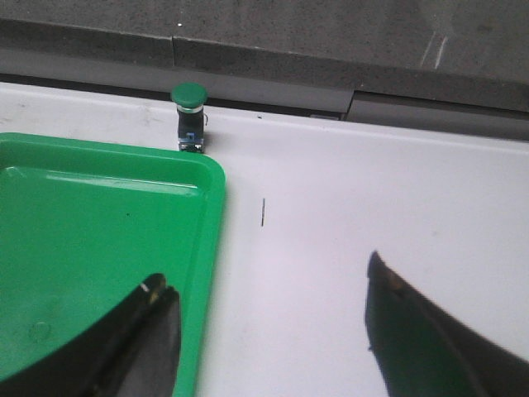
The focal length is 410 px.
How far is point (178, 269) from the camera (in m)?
0.383
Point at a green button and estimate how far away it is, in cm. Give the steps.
Location: (190, 95)
Endpoints: (171, 95), (207, 95)
Span in the image = 207 - 171 = 36 px
True span ≈ 3.7 cm
Distance from the camera = focal length × true span / span in the image = 410 × 3.7 / 36 = 42.1 cm
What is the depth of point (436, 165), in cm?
51.9
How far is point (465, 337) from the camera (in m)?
0.076
